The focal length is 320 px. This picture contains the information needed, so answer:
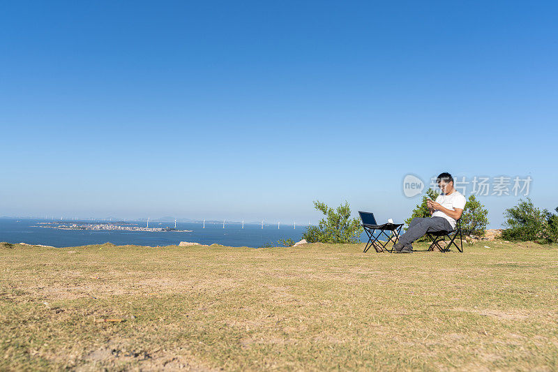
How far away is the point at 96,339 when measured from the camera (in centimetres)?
170

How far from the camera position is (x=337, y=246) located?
349 inches

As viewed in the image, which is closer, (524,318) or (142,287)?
(524,318)

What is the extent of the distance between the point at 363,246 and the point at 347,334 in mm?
7783

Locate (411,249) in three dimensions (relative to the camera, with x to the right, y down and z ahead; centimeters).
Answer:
(301, 144, 733)

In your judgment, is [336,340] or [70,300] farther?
[70,300]

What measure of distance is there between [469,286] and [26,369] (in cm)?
354

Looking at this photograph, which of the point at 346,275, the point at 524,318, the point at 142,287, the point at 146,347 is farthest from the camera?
the point at 346,275

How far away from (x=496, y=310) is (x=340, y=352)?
4.82 ft

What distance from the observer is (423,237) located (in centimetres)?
1091

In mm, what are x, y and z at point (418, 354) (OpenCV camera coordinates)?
(695, 839, 1609)

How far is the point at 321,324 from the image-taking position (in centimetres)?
203

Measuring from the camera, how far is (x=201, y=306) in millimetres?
2400

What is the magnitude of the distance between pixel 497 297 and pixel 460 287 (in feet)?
1.47

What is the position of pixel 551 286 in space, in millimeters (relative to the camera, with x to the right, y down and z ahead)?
(2728, 1006, 3229)

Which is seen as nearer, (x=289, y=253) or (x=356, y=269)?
(x=356, y=269)

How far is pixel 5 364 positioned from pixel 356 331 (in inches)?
67.6

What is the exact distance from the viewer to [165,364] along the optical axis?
1455 millimetres

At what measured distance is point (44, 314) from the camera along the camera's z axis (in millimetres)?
2066

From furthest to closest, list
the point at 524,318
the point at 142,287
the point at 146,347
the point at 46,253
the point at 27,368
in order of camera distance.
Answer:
the point at 46,253 → the point at 142,287 → the point at 524,318 → the point at 146,347 → the point at 27,368

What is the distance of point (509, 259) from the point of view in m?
5.96

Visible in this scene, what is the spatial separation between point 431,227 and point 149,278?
6.14 meters

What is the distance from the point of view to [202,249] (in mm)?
7988
